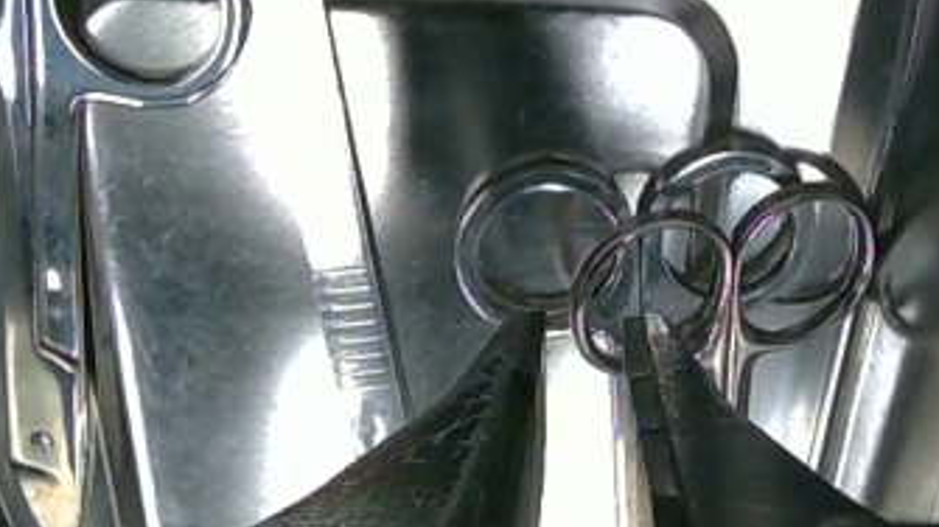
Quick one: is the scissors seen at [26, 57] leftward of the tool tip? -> Yes
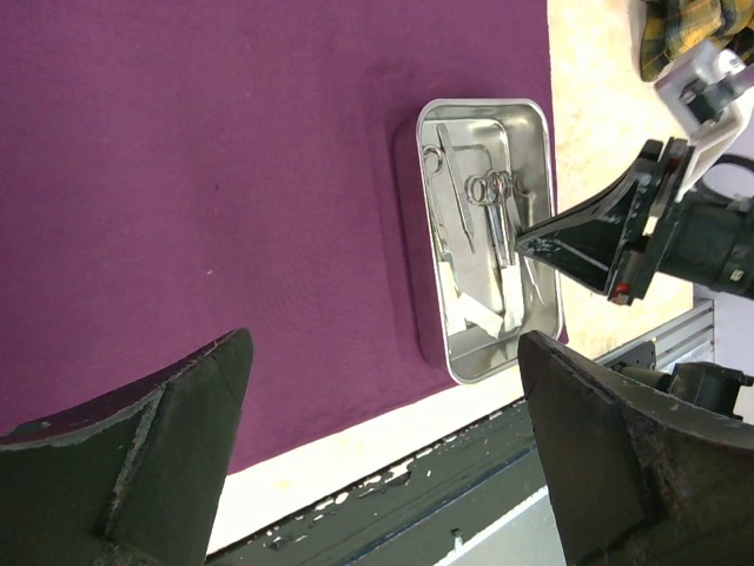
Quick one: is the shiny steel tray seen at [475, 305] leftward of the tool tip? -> No
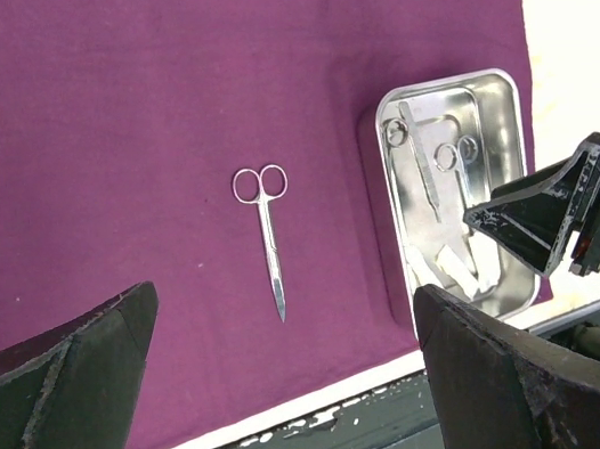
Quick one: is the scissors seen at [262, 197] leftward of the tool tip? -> Yes
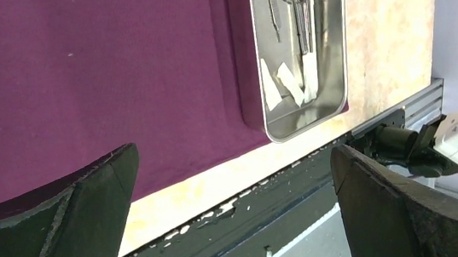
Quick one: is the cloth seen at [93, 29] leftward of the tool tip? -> Yes
